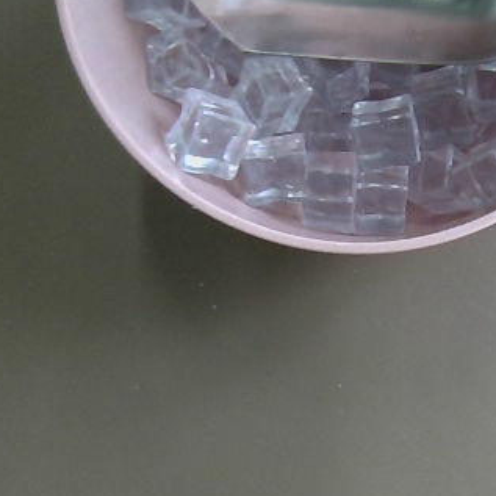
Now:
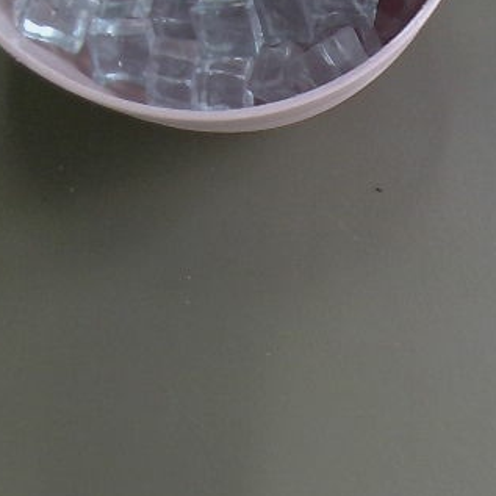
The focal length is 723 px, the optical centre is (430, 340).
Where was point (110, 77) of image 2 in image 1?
[262, 197]
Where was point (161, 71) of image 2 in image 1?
[315, 187]
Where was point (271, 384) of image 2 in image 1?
[433, 490]
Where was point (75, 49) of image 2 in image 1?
[230, 175]
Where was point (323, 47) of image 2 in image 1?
[490, 149]
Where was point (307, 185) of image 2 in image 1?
[453, 278]
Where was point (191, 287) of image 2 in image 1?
[343, 395]
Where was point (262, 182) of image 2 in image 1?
[406, 279]
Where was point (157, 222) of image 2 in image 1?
[302, 332]
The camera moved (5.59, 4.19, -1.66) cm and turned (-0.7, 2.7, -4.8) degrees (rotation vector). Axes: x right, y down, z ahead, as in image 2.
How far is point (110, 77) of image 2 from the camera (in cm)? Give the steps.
Same point in image 1: (262, 197)
Lens distortion: small
Corrected for the turn = (262, 197) rotated by (0.7, -2.7, 4.8) degrees = (238, 171)
Shift in x = 238 - 110 = 128 px
Pixels from centre = 238 - 430 = -192 px
Depth = (focal length × move right - pixels from centre × move ahead) / shift = (723 × 5.59 - (-192) × (-1.66)) / 128 = (4041.57 - 318.72) / 128 = 3722.85 / 128 = 29.1 cm
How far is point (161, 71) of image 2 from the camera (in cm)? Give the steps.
Same point in image 1: (315, 187)
Lens distortion: small
Corrected for the turn = (315, 187) rotated by (0.7, -2.7, 4.8) degrees = (293, 166)
Shift in x = 293 - 161 = 132 px
Pixels from centre = 293 - 430 = -137 px
Depth = (focal length × move right - pixels from centre × move ahead) / shift = (723 × 5.59 - (-137) × (-1.66)) / 132 = (4041.57 - 227.42) / 132 = 3814.15 / 132 = 28.9 cm
